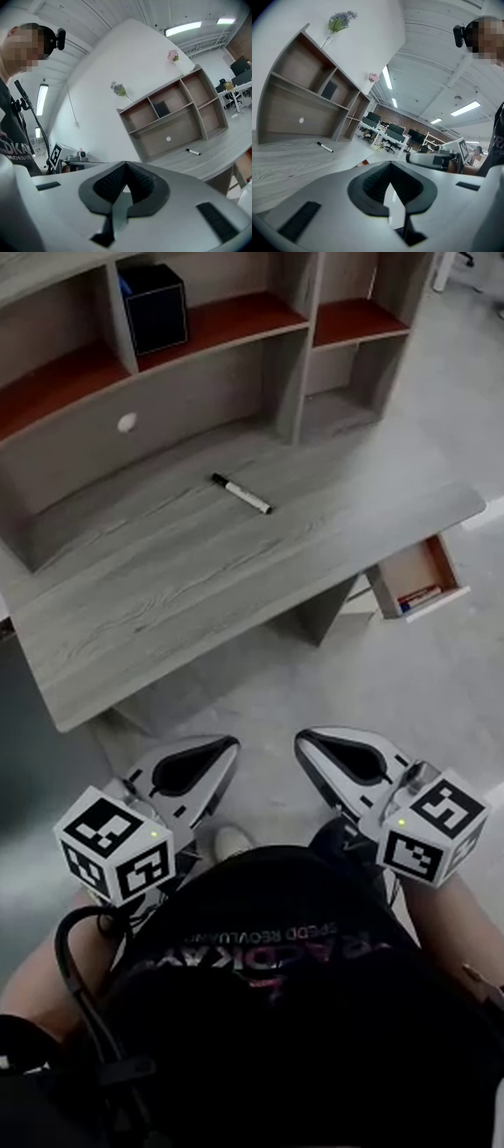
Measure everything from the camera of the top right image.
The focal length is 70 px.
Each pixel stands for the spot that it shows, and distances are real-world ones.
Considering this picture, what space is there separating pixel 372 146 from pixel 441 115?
11.486 feet

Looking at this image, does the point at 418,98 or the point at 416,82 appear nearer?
the point at 416,82

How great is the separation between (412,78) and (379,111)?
323.9cm

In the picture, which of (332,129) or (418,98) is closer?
(332,129)

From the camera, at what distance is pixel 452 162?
11.0 cm

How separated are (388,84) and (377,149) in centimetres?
230.5

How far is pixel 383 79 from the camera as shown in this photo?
2.683 metres

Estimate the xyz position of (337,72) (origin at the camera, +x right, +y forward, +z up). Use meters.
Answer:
(-0.272, 0.409, 0.348)

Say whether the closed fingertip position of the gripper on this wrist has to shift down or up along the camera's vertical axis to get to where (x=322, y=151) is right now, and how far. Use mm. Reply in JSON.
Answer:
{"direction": "down", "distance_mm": 108}

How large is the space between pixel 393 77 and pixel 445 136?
15.986ft

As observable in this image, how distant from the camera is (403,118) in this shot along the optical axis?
4.564 metres

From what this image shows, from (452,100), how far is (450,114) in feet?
3.569

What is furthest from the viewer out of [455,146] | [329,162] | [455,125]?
[455,125]

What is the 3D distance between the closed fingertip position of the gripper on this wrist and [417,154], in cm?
5.6

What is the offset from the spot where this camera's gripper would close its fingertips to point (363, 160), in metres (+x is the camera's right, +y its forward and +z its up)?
(-0.148, 0.474, -0.228)

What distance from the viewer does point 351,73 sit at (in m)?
0.559

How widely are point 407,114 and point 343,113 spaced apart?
442.8 cm

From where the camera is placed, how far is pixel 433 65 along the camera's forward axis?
1.081m

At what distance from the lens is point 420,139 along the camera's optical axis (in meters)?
4.134

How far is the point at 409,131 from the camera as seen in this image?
4384 millimetres

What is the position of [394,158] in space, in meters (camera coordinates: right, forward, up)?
(0.596, 2.611, -1.216)

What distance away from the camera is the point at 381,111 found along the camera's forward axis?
4913mm

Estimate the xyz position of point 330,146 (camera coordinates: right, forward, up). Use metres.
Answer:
(-0.366, 0.518, -0.155)

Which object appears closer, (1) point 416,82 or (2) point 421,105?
(1) point 416,82

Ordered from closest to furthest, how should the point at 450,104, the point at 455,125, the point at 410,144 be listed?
the point at 450,104 → the point at 455,125 → the point at 410,144

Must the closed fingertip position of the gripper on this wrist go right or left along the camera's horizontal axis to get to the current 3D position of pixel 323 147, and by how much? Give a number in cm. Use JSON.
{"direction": "left", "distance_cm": 40.9}

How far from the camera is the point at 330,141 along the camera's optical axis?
1.928 ft
